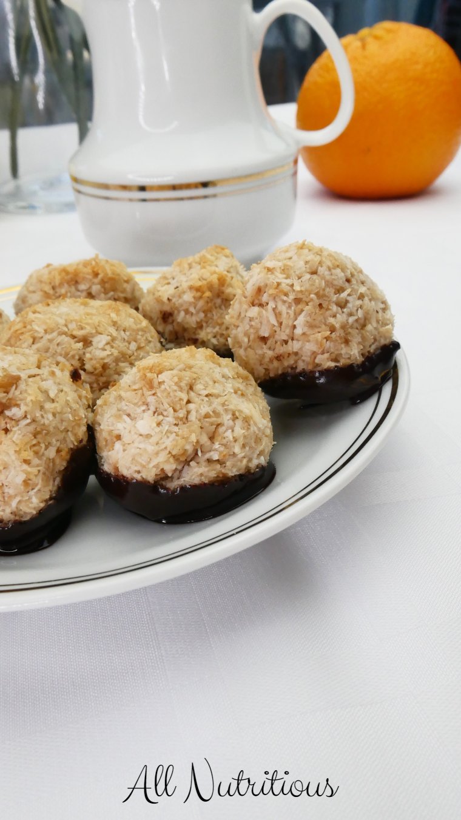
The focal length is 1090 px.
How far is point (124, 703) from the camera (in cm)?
23.1
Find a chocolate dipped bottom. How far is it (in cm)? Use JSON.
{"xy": [186, 495], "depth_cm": 24.6}
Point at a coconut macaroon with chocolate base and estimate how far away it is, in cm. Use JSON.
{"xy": [182, 437], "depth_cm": 24.7}
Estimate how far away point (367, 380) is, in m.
0.275
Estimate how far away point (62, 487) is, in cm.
25.0
